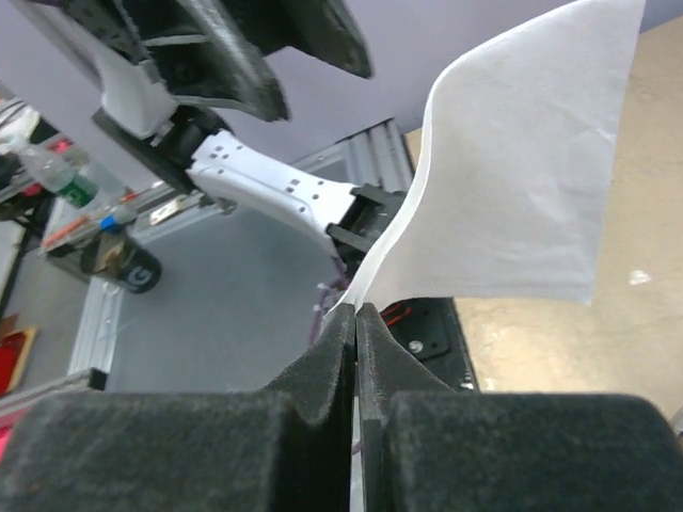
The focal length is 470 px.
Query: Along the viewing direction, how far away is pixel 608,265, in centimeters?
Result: around 45.9 cm
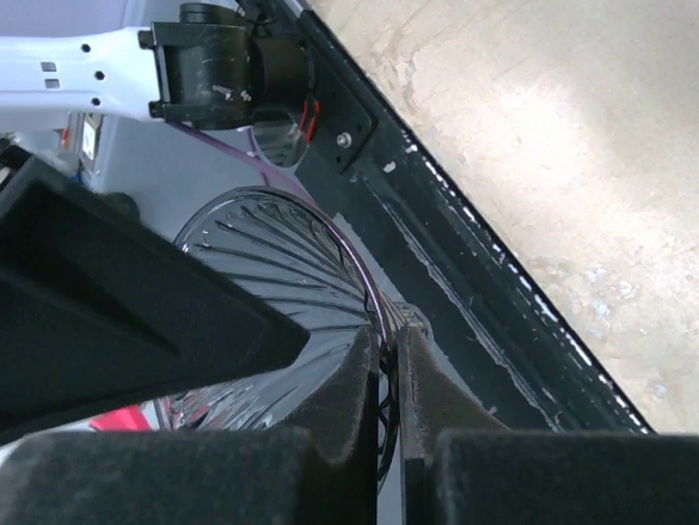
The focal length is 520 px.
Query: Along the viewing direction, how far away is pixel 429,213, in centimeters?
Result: around 44.1 cm
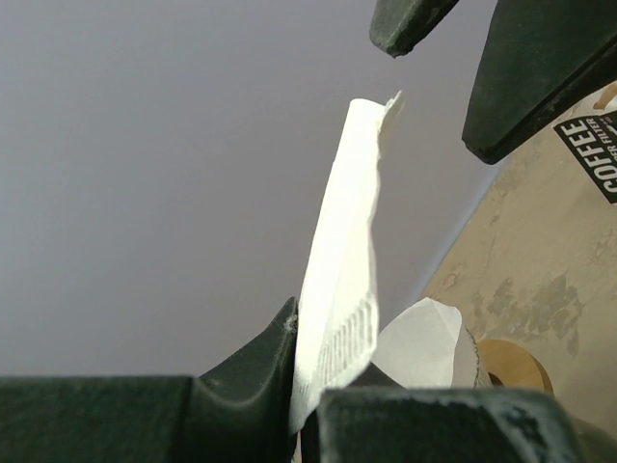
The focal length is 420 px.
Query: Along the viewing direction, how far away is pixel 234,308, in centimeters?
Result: around 71.3 cm
